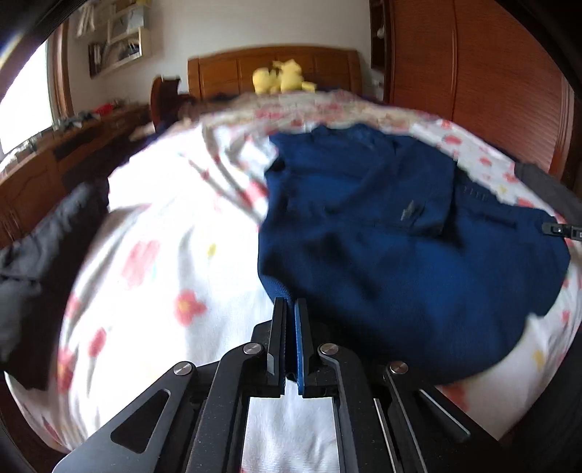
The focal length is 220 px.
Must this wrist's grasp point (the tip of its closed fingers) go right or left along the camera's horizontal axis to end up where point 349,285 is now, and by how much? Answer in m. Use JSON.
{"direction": "right", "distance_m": 0.044}

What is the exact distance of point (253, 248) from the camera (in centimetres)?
20.7

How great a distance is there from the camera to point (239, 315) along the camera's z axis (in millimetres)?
156

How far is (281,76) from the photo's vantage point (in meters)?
1.404

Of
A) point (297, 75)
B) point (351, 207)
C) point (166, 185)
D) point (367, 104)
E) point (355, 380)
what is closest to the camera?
point (355, 380)

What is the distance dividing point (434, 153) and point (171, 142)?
783 millimetres

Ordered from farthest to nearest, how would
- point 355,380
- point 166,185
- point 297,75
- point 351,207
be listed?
point 297,75
point 166,185
point 351,207
point 355,380

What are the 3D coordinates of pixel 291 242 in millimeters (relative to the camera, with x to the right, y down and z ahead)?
(1, 0, 189)

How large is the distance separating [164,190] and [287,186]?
18.8cm

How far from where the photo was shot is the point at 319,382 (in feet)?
0.218

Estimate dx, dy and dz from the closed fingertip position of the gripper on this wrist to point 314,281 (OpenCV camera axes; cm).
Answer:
(1.8, -0.7, 3.1)

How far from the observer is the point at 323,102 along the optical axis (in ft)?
3.934

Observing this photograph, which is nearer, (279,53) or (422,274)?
(422,274)

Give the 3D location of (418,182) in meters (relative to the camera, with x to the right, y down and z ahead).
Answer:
(0.192, -0.090, 0.296)

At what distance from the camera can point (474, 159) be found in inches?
16.61

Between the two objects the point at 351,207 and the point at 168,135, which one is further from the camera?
the point at 168,135

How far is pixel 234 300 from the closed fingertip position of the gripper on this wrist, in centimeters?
5.5

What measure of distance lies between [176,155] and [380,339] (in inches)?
20.88

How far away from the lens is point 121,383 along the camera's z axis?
0.099 meters

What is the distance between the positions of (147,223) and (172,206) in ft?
0.132

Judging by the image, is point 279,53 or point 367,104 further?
point 279,53

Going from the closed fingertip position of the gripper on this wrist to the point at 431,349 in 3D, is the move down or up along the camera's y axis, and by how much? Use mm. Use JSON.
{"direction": "down", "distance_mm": 37}

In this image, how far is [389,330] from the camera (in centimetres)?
13.5

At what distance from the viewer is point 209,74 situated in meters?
1.394

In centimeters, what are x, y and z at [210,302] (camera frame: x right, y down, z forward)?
(-6.0, 4.6, 16.2)

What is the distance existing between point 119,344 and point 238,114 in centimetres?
114.0

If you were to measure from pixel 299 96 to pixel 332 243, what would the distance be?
1.419m
